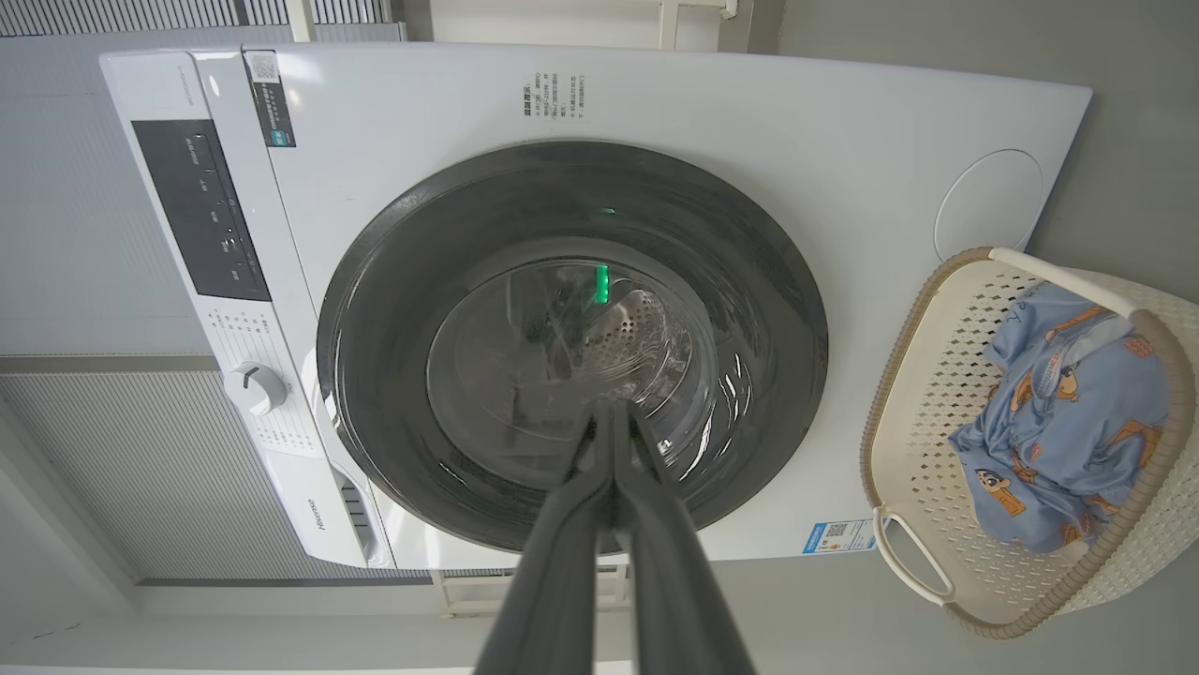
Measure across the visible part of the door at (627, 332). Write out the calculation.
True size ≈ 43.3 cm
Edges: (318, 375), (821, 306)
Size in the image = √((821 - 318)² + (375 - 306)²) = 508 px
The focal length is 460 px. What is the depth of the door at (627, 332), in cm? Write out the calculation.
Depth = focal length · true size / size in the image = 460 · 43.3 / 508 = 39.2 cm
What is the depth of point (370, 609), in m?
1.442
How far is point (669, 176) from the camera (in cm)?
32.3
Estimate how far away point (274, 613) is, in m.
1.438
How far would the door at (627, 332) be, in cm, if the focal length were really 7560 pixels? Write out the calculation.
Depth = focal length · true size / size in the image = 7560 · 43.3 / 508 = 644.4 cm
